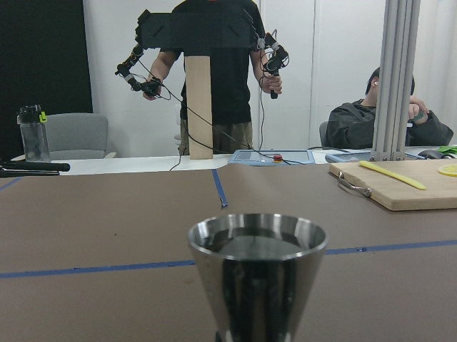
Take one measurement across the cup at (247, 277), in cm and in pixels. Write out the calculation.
Real size ≈ 6.5 cm
Edges: (201, 277), (315, 277)
Size in the image = 315 - 201 = 114 px
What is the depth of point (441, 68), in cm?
246.1
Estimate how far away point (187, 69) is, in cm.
125.4
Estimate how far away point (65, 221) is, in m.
0.45
